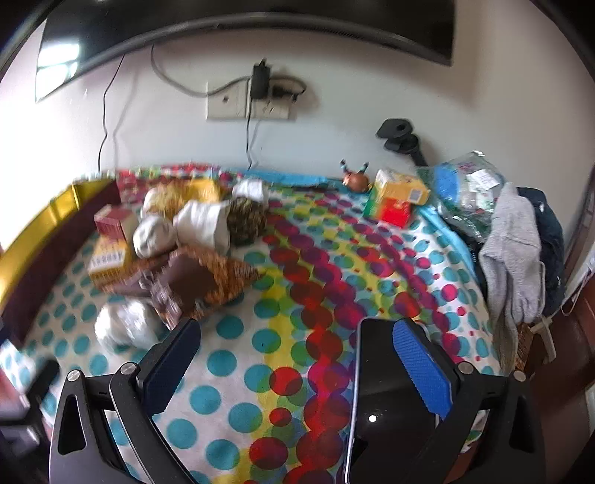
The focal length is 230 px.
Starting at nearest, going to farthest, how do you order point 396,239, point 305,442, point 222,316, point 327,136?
point 305,442 → point 222,316 → point 396,239 → point 327,136

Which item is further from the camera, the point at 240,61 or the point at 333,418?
the point at 240,61

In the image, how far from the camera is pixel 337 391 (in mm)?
150

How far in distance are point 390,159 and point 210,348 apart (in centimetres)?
49.0

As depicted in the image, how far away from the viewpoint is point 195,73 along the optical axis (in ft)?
1.043

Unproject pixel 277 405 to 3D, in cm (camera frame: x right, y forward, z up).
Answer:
(-1.4, 13.9, -11.0)

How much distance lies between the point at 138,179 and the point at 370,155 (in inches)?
19.87

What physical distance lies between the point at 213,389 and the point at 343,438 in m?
0.101

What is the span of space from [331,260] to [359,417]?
175mm

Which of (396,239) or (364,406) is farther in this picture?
(396,239)

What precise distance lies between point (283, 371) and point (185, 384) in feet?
0.258

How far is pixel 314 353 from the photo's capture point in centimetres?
17.5

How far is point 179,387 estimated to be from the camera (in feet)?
0.448

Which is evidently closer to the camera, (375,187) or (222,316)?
(222,316)

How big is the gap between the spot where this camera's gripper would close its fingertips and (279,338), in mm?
67

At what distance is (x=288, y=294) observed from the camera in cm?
22.1

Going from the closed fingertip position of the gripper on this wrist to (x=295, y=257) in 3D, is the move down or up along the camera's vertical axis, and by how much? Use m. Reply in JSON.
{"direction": "up", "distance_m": 0.030}

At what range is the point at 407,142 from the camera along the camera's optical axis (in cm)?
37.1

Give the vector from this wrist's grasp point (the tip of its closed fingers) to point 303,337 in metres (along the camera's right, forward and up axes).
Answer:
(0.005, 0.057, -0.036)

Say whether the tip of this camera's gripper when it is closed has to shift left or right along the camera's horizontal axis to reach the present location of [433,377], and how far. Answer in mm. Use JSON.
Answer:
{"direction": "right", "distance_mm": 49}

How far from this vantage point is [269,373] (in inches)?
6.22

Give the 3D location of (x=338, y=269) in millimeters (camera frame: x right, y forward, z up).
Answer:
(48, 255, -19)

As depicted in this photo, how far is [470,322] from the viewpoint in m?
0.187

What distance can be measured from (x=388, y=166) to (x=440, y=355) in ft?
1.581

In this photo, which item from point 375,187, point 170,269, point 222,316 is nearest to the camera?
point 170,269

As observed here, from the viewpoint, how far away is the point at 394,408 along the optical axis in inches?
5.06

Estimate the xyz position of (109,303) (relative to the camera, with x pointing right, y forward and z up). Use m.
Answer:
(-0.199, 0.179, -0.054)
